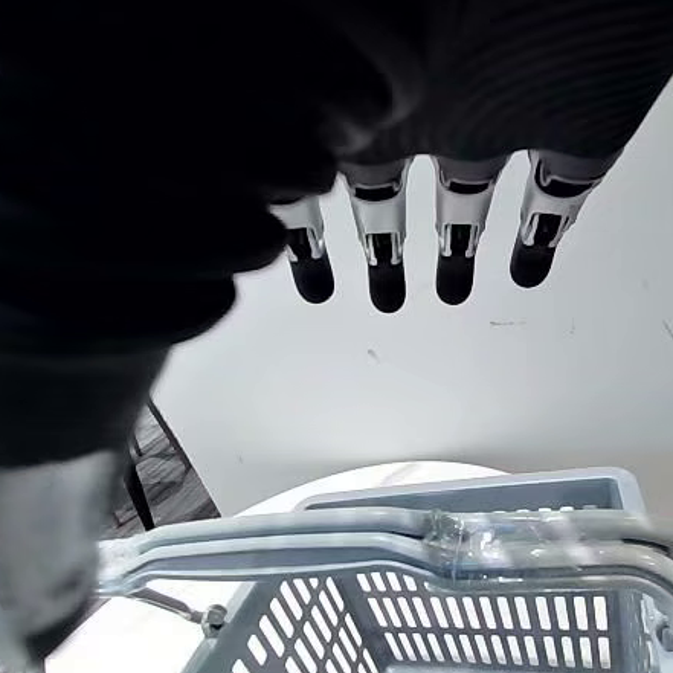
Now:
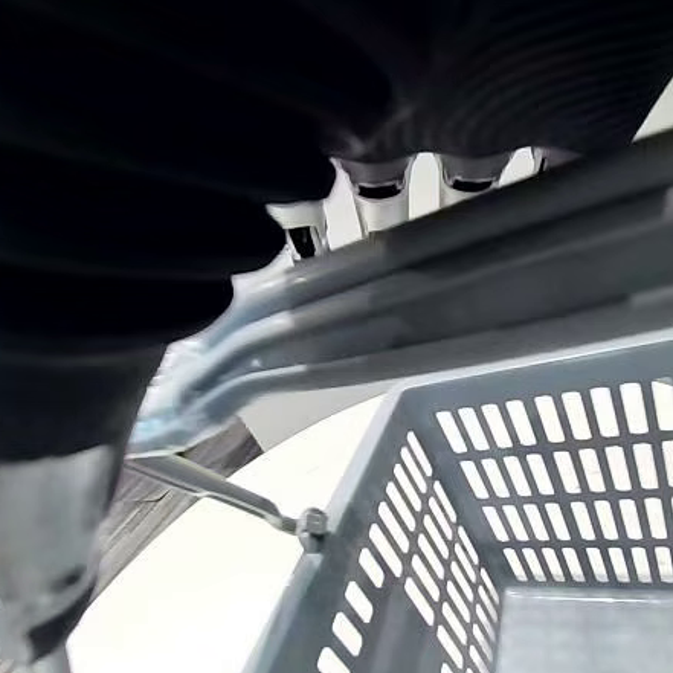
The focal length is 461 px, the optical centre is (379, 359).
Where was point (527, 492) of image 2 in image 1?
[397, 589]
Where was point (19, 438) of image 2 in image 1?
on the gripper
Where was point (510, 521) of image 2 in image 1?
[388, 610]
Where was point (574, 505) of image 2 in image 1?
[433, 599]
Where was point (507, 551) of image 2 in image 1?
[387, 635]
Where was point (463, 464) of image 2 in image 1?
[347, 565]
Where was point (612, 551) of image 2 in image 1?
[462, 639]
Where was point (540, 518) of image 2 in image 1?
[409, 610]
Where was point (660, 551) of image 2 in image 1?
[494, 639]
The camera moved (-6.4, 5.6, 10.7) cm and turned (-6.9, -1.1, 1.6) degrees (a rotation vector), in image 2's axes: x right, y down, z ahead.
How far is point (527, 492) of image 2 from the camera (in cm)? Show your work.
Match in image 1: (397, 589)
Lens distortion: small
Without the rotation = (397, 589) rotated by (6.9, 1.1, -1.6) degrees = (410, 523)
Parallax in x = 410 − 527 = -117 px
Pixels from centre = 410 − 379 = 31 px
Depth = (focal length × move right − pixels from centre × move ahead) ÷ parallax = (461 × (-6.4) − 31 × 10.7) ÷ (-117) = (-2950.4 − 331.7) ÷ (-117) = -3282.1 ÷ (-117) = 28.1 cm
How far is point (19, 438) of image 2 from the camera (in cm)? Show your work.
Match in image 1: it moves with the camera, so can't triangulate
Depth ≈ 5.9 cm
